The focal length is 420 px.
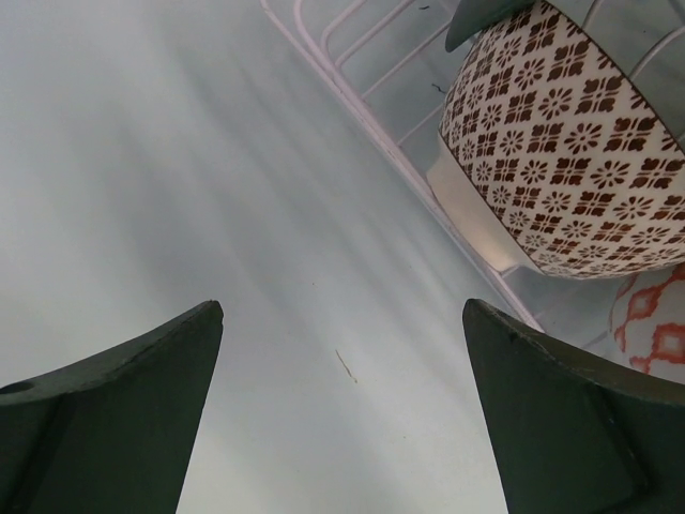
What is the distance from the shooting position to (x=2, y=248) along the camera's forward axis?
25.5 centimetres

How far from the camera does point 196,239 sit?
0.249 meters

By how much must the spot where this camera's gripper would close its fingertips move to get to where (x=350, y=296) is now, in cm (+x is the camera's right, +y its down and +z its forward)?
(0.4, 0.4, 10.0)

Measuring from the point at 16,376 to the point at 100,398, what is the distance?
0.257m

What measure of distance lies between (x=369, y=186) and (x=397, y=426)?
0.149 metres

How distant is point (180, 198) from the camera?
0.246m

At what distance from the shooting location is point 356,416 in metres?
0.261

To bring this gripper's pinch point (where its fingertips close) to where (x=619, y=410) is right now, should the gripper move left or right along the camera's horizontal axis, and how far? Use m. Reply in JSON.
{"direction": "right", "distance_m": 0.044}

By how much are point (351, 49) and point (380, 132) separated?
0.047m

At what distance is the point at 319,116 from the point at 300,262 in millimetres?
85

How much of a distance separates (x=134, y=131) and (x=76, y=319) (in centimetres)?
12.3

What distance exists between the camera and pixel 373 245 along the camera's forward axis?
24.5 cm

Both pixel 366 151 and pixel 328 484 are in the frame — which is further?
pixel 328 484

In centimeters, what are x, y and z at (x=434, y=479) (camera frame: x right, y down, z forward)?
(5.6, 14.0, 26.5)

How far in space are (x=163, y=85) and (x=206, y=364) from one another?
17.9 cm

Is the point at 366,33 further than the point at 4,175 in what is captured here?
No

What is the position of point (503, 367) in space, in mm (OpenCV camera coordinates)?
(42, 29, 111)

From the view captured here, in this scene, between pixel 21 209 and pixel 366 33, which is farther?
pixel 21 209

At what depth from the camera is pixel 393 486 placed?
267 millimetres

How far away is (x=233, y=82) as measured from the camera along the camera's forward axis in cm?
23.5

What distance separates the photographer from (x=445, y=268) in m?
0.245

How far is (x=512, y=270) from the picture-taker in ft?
0.798

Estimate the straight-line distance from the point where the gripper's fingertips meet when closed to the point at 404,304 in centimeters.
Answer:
10.6

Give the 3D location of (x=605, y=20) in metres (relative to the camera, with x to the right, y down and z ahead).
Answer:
(0.139, -0.128, 0.222)

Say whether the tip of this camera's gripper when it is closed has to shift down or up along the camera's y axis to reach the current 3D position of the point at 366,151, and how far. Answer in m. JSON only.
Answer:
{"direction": "up", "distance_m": 0.079}
